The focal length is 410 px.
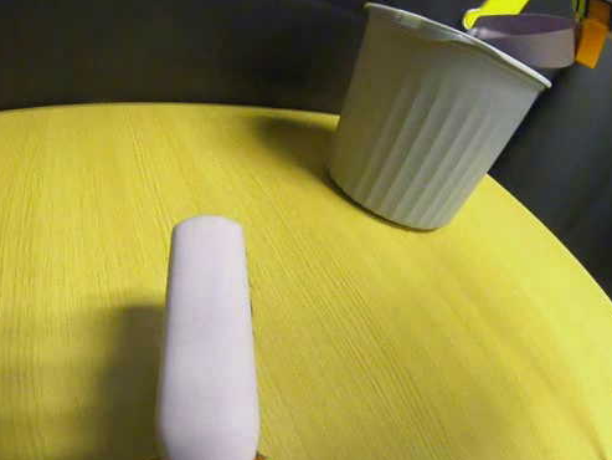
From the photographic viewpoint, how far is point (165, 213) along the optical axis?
295mm

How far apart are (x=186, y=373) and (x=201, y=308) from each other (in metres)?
0.027

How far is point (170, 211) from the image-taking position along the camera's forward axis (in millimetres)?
298

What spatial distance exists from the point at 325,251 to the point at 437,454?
19.2cm

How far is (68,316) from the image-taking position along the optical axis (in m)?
0.194

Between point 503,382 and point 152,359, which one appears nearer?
point 152,359

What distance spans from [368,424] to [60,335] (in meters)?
0.190

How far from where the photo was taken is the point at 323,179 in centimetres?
42.8

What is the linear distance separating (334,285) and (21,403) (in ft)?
0.739

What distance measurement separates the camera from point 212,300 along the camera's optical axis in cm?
12.9

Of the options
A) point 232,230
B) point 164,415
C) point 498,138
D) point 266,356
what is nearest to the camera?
point 164,415

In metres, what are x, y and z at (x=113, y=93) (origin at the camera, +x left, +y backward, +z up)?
(0.220, -0.420, 0.199)

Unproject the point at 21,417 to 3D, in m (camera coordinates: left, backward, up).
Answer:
(0.137, -0.137, -0.103)

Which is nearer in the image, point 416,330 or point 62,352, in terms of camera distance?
point 62,352

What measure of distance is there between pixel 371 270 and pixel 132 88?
0.364 meters

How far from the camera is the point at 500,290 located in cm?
38.0

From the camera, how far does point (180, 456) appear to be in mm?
87

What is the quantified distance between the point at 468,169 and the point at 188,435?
34.9 cm

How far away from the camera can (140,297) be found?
22.4cm

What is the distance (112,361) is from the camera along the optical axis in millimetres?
184

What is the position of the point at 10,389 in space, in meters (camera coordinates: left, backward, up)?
(0.149, -0.146, -0.091)

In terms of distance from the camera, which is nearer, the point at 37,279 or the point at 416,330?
the point at 37,279

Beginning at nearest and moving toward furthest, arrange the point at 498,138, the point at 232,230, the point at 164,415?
the point at 164,415 → the point at 232,230 → the point at 498,138
